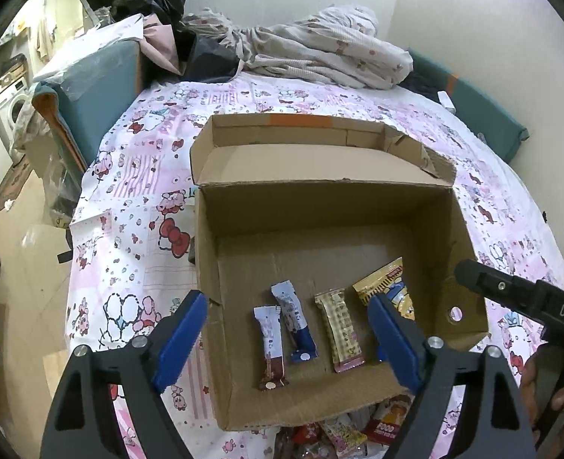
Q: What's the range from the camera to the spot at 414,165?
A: Around 28.4 cm.
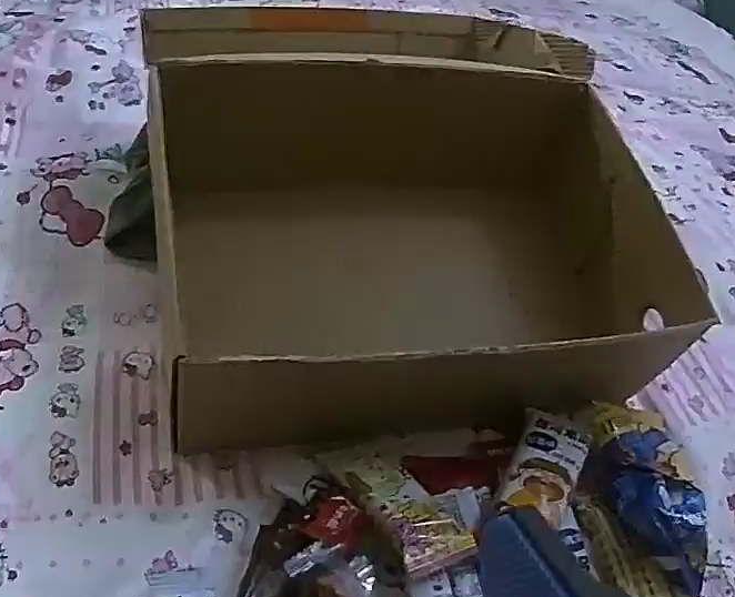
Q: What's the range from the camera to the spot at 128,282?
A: Around 40.1 cm.
